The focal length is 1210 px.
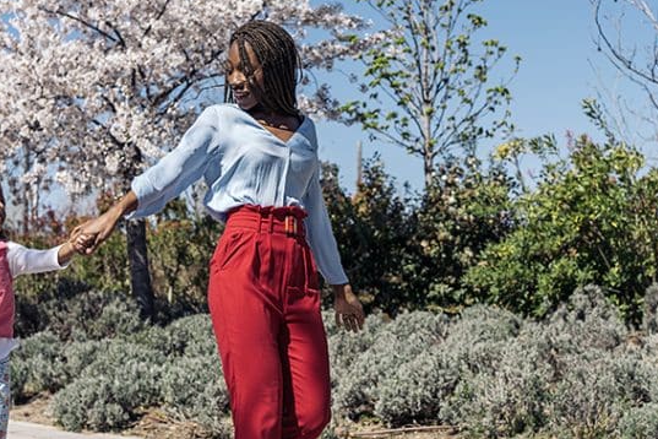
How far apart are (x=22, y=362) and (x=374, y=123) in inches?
287

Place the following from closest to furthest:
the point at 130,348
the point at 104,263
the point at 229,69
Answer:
the point at 229,69
the point at 130,348
the point at 104,263

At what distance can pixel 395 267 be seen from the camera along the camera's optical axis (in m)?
12.7

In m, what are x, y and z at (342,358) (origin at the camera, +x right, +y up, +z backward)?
(0.10, -0.99, -8.63)

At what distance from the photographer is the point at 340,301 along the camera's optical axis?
15.3 ft

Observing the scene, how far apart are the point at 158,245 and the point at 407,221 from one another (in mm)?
3316

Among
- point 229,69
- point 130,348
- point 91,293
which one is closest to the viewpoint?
point 229,69

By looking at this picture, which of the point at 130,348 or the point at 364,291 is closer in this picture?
the point at 130,348

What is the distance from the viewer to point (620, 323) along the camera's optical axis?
940 cm

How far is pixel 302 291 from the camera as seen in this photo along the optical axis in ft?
13.8

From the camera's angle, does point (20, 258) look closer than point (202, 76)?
Yes

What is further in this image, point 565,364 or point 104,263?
point 104,263

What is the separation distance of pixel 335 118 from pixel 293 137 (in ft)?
29.2

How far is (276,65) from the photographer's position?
431cm

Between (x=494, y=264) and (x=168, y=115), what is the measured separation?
3.58 m

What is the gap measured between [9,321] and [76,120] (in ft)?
25.5

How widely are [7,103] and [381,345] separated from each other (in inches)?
205

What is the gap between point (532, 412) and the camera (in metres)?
6.93

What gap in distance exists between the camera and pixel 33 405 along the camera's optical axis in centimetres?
903

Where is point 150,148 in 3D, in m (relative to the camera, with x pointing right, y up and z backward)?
(-1.72, 0.68, -11.57)

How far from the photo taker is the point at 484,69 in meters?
16.0

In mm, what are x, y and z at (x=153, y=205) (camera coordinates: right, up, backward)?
(-627, 50, -4312)

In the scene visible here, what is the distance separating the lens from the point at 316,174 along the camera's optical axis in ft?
14.4
